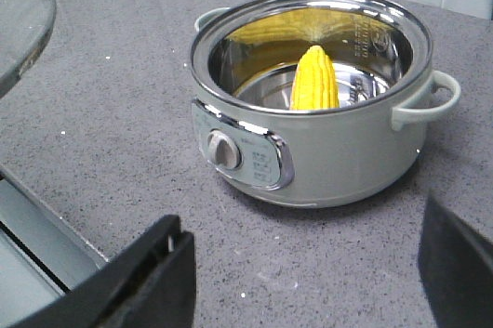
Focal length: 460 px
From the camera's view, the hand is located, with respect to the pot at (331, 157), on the left.
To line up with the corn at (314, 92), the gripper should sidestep right.
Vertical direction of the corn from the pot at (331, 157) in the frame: up
